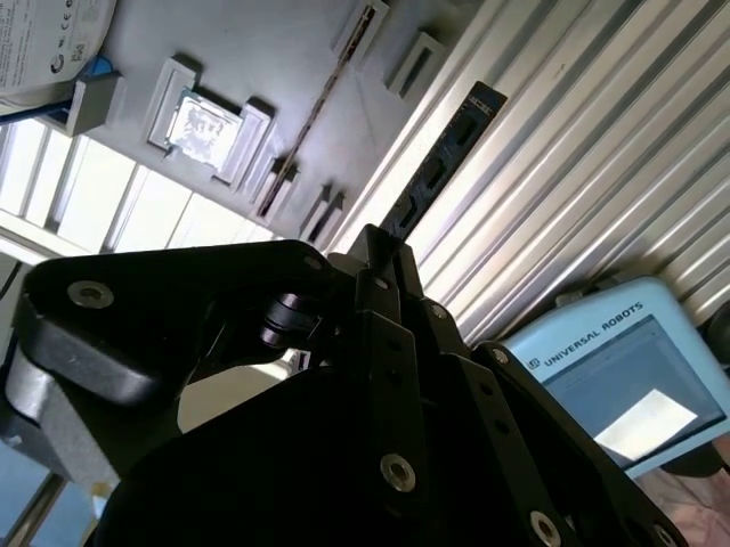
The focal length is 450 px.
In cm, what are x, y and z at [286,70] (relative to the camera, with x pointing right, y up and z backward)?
(-4.5, 11.9, -26.3)

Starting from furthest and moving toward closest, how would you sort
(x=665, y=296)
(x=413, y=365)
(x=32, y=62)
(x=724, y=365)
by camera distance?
(x=724, y=365) > (x=665, y=296) > (x=32, y=62) > (x=413, y=365)

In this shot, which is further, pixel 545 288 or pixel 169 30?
pixel 545 288

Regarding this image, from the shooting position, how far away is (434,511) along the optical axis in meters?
0.060

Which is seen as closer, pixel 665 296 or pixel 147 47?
pixel 147 47

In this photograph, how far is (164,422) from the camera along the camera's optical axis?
0.234ft

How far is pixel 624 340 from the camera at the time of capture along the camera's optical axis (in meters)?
0.331

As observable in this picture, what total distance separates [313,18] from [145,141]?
0.124 m

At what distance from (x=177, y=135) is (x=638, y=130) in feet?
0.954

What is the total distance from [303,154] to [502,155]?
0.425 feet

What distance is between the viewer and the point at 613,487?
0.081 metres

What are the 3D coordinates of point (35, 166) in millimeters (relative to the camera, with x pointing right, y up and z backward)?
(-217, 70, -296)

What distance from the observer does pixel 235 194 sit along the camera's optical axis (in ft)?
0.981

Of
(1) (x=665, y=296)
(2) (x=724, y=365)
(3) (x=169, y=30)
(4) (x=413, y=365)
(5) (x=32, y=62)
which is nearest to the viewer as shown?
(4) (x=413, y=365)

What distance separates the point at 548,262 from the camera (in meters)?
0.337

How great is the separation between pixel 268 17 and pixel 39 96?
0.408 ft

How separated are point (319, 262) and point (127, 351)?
0.052 meters

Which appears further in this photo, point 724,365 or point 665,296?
point 724,365

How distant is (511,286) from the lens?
34.7 cm

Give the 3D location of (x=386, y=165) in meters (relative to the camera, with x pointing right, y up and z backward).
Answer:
(0.015, 0.071, -0.298)

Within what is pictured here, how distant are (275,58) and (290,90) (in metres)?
0.019

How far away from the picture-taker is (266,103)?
0.892 feet

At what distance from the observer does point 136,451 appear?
0.065 m
